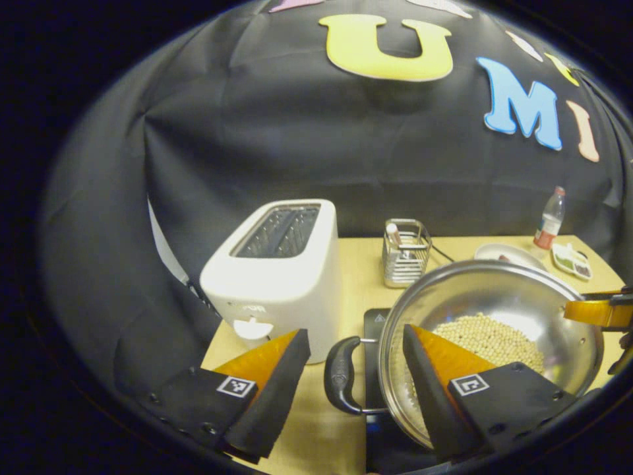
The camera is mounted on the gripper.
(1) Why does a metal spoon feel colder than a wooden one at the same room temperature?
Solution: Metal conducts heat away from your hand faster than wood does.
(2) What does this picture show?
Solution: A wide-angle view from a gripper shows kitchen items on a table in front of a dark backdrop with colourful letters.
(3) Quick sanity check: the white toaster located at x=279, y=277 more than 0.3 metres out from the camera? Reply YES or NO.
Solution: NO
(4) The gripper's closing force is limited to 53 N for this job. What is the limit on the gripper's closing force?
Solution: 53 N
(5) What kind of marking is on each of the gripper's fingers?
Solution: A square black-and-white marker
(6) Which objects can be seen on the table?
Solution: A toaster, a metal pan, a metal rack-like item, a bottle and dishes
